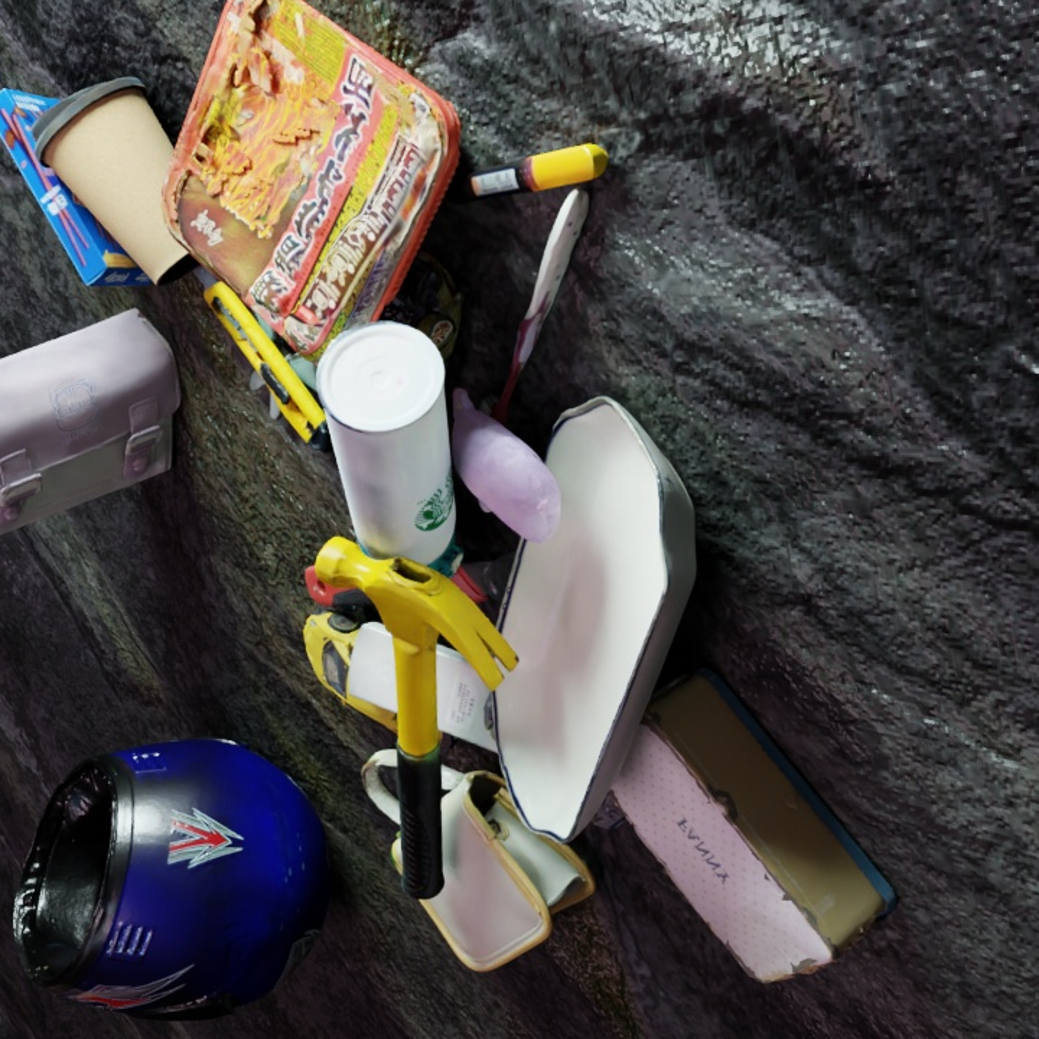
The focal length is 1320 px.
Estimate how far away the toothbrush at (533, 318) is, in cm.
74.6
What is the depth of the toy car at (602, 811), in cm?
85.2
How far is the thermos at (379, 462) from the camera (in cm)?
77.8
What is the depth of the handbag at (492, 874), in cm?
97.8
